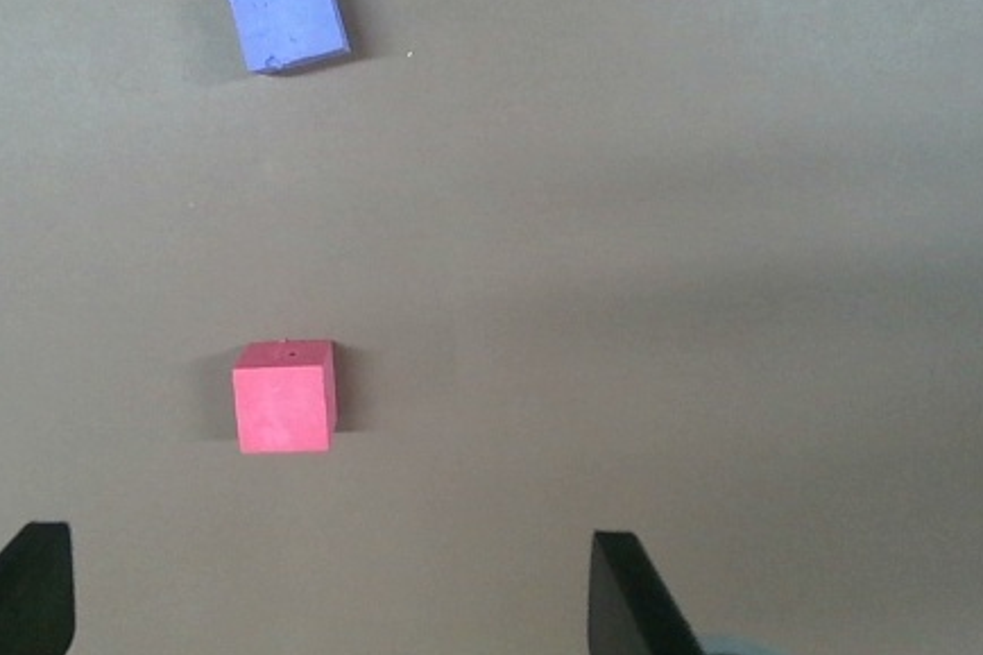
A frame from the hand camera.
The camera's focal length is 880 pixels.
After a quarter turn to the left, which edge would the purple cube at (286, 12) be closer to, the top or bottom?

bottom

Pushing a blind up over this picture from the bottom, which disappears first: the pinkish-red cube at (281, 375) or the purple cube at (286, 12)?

the pinkish-red cube

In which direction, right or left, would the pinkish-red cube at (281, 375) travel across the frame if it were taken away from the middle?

left

